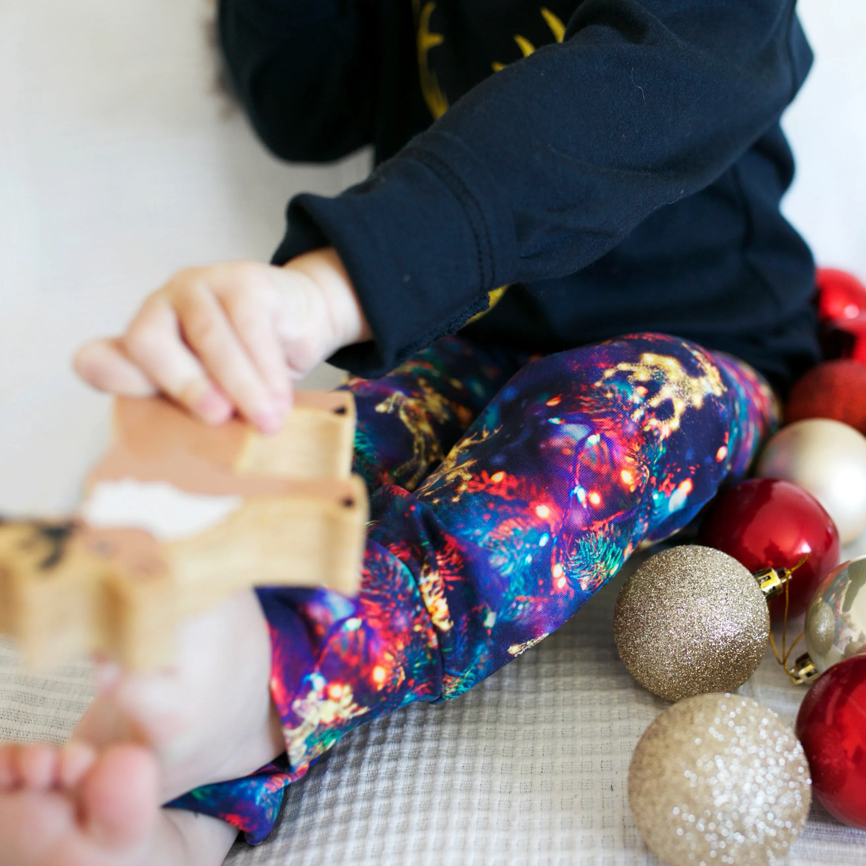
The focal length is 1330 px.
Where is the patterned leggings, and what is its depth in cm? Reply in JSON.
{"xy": [491, 524], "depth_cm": 49.1}
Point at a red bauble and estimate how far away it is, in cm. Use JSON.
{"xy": [774, 535], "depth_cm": 56.9}
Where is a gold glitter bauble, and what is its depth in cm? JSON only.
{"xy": [691, 623], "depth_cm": 51.0}
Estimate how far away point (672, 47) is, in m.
0.55
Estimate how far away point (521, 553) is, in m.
0.49
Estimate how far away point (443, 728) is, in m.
0.51
